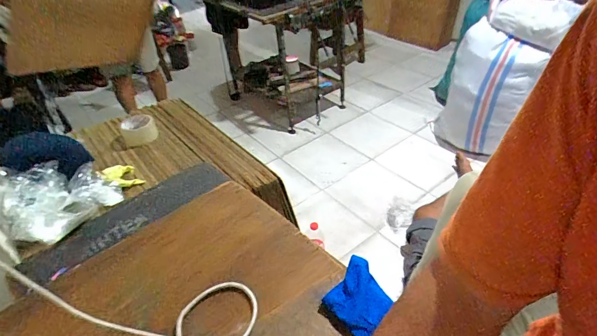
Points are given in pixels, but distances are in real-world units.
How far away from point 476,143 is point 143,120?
1.735m

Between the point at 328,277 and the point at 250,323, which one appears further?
the point at 328,277

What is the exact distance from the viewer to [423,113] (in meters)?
2.609

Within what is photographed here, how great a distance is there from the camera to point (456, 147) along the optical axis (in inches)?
79.21

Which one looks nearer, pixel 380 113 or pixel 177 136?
pixel 177 136

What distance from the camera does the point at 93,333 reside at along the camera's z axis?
56.1 cm

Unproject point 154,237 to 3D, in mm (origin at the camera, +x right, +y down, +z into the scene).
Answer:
(-279, 135, 690)

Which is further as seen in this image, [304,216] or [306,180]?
[306,180]

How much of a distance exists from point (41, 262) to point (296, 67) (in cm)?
203.2

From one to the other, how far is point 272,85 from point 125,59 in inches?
42.76

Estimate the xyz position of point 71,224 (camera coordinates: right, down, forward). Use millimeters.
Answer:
(-454, 112, 707)

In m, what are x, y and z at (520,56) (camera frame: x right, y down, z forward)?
(1.058, -0.532, 1.691)

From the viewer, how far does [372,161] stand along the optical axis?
2140mm

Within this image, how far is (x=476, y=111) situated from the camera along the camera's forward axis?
1.907 m

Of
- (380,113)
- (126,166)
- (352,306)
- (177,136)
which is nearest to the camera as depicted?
(352,306)

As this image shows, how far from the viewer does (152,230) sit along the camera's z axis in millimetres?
707

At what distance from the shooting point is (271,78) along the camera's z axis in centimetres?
249.2

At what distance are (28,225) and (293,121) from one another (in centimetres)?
189.9

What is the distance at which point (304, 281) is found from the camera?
61.4cm

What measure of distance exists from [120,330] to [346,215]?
1315mm

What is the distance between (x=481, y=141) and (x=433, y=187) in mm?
370

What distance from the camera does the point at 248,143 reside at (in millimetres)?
2305

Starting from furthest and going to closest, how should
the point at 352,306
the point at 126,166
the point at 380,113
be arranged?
the point at 380,113, the point at 126,166, the point at 352,306
